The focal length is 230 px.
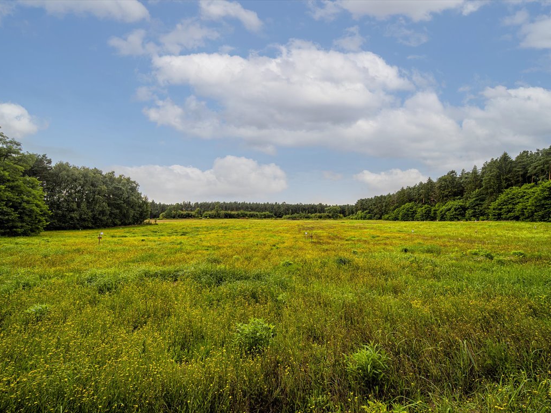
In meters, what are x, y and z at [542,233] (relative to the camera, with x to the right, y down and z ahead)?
(29.17, 3.03, 25.74)

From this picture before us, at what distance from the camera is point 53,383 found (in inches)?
126

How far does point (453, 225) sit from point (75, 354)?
5371cm

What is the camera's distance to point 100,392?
3045 mm

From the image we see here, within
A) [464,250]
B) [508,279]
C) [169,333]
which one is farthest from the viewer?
[464,250]

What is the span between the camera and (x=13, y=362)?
11.7 ft

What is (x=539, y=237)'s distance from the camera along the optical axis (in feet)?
71.7

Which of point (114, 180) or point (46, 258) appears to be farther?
point (114, 180)

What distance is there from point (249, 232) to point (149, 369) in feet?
109

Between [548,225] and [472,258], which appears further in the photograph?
[548,225]

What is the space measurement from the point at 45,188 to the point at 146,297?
59.0m

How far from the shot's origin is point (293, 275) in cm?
972

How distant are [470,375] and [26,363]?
7.35 m

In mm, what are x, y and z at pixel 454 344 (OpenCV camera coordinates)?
(3354, 2609, 4352)

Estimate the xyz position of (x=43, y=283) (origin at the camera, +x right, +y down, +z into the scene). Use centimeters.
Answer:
(-847, 281, 801)

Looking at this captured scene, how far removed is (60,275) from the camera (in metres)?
9.27

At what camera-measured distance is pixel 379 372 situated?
3.69 m

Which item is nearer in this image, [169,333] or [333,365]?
[333,365]

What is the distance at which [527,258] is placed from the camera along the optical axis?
11.9 meters

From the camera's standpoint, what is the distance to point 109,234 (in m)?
34.9

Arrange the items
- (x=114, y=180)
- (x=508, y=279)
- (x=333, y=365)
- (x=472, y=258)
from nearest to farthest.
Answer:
(x=333, y=365), (x=508, y=279), (x=472, y=258), (x=114, y=180)

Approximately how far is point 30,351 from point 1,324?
220cm

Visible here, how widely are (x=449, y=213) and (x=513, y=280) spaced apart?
82.8 meters
